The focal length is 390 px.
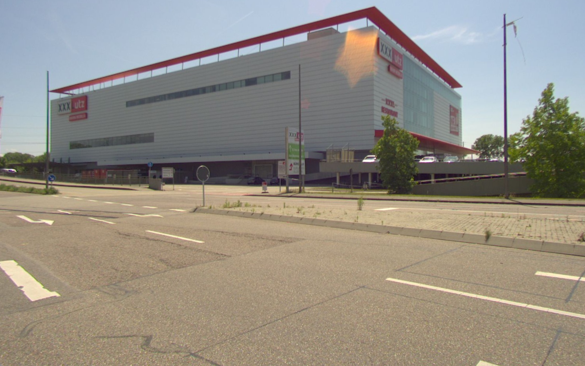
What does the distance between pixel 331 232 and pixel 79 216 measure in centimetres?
1362

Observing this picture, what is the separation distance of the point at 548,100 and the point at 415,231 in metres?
23.1

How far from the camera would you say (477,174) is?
138 feet

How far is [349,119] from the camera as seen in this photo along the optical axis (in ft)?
232

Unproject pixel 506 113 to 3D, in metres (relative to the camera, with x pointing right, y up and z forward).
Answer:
(13.51, 4.27, 24.46)

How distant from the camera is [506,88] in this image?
24.5m

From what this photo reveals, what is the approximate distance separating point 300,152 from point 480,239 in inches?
1150

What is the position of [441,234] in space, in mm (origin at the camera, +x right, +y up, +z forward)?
(3455, -1154, 9154)

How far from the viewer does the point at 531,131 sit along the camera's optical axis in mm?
26032

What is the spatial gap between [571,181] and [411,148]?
36.4ft

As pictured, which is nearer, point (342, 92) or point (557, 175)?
point (557, 175)

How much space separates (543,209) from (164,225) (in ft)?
63.6

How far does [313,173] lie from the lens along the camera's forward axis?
2986 inches

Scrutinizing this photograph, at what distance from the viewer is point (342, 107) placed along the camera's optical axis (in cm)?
7144

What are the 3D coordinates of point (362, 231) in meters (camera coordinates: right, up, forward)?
(1.86, -1.24, 10.40)

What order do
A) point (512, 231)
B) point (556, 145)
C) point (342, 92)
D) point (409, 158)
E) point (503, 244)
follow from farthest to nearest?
point (342, 92), point (409, 158), point (556, 145), point (512, 231), point (503, 244)

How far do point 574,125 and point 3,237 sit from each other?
31.3 metres

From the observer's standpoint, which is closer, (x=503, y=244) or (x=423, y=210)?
(x=503, y=244)

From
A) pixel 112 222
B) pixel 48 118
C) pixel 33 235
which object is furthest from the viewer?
pixel 48 118

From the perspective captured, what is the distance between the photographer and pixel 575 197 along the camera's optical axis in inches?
1048

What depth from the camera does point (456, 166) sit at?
1701 inches

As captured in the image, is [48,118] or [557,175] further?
[48,118]

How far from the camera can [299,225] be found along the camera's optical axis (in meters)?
12.2
